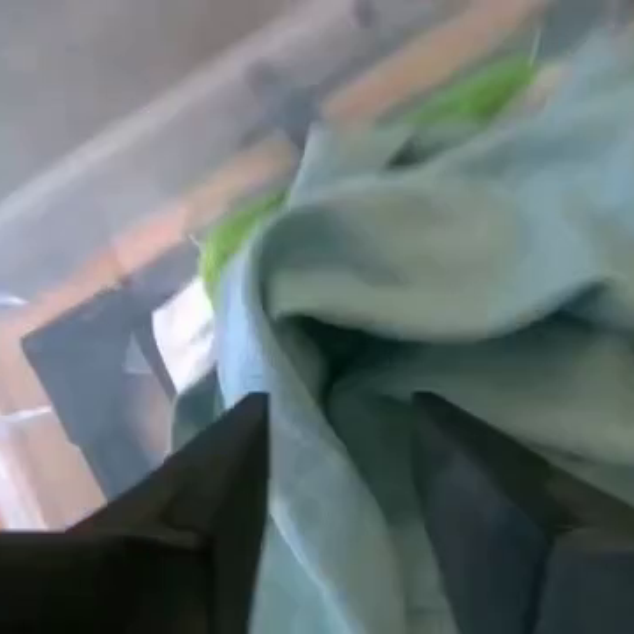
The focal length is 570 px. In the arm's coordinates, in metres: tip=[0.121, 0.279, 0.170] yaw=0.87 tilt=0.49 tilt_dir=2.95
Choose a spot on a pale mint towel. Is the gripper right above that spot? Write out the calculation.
Pale mint towel: pixel (582, 275)
Spot straight below the gripper: (359, 414)
Gap right in the image ≈ 0.046 m
Gap up in the image ≈ 0.029 m
Image right, in the arm's axes = (cos(yaw), sin(yaw)) = (cos(0.87), sin(0.87)) = (0.645, 0.764)
Image up, in the arm's axes = (-sin(yaw), cos(yaw)) = (-0.764, 0.645)
Move = gap right × image right + gap up × image up = 0.046 × (0.645, 0.764) + 0.029 × (-0.764, 0.645) = (0.008, 0.054) m
New position = tip + move = (0.121, 0.279) + (0.008, 0.054) = (0.129, 0.333) m
Length of the move = √(0.008² + 0.054²) = 0.055 m
Lined up (within 0.02 m)? 0.055 ≥ 0.02, so no
